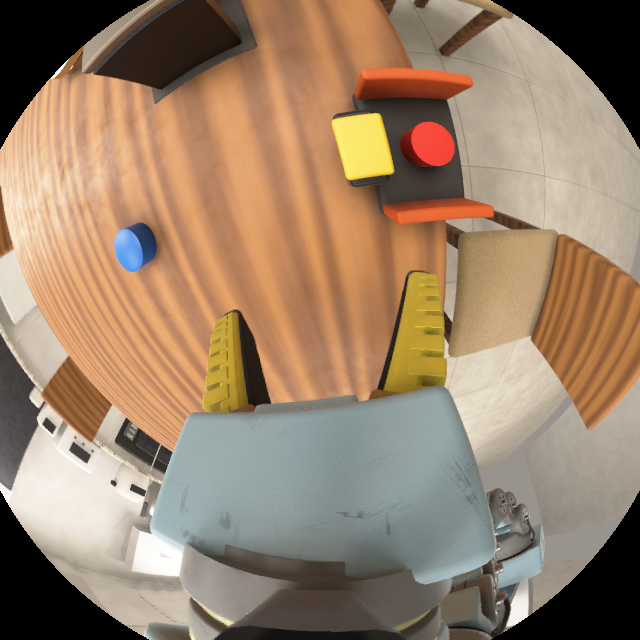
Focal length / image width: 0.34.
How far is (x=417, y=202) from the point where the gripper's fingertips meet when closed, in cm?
11.8

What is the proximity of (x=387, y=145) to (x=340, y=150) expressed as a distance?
3.0 centimetres

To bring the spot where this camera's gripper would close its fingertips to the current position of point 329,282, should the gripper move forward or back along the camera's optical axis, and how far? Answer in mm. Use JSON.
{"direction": "forward", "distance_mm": 88}

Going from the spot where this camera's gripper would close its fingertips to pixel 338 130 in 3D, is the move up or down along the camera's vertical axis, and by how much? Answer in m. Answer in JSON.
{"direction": "up", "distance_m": 0.107}

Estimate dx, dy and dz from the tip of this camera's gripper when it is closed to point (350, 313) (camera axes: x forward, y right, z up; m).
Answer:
(0.110, 0.033, 0.000)

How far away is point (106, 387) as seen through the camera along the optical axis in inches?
18.22

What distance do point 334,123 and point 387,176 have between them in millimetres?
49

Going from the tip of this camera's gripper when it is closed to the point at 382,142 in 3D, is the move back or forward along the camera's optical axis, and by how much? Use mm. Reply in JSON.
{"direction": "back", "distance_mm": 41}

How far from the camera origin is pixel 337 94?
11.6cm

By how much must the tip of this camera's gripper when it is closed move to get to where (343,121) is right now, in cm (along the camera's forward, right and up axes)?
(-4.7, 1.2, 11.3)

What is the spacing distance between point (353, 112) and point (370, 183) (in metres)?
0.052

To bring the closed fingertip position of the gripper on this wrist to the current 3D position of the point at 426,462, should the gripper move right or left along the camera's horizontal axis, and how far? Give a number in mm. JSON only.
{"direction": "right", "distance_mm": 18}

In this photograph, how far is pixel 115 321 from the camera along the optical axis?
28.0 cm

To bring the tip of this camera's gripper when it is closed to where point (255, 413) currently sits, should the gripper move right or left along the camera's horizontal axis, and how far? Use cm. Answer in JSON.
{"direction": "left", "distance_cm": 2.0}

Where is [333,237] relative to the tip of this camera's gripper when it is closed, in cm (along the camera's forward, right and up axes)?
(5.9, 1.1, 7.2)

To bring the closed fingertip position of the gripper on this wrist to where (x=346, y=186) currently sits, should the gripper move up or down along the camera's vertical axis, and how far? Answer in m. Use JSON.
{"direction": "up", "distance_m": 0.112}

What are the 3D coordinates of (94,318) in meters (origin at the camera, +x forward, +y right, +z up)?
(0.280, -0.469, 0.003)

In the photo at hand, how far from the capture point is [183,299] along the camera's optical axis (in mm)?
248

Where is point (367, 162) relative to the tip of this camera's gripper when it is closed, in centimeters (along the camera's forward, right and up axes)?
(-3.2, 2.7, 9.0)

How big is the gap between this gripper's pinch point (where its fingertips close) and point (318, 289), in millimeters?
97
